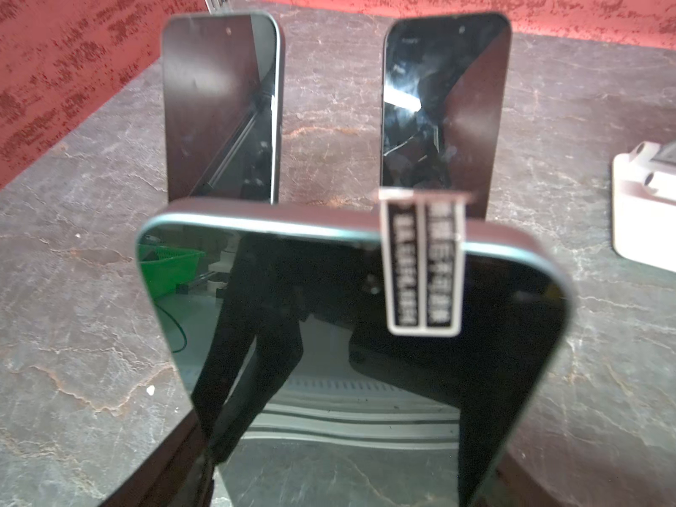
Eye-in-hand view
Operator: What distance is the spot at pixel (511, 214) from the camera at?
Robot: 264 millimeters
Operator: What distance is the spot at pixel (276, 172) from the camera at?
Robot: 149 millimeters
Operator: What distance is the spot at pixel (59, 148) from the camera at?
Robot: 358 millimeters
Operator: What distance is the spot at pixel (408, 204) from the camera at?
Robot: 36 millimeters
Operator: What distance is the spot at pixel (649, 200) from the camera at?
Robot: 253 millimeters
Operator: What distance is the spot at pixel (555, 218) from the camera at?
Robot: 260 millimeters
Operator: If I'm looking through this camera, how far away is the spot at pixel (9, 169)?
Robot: 376 millimeters
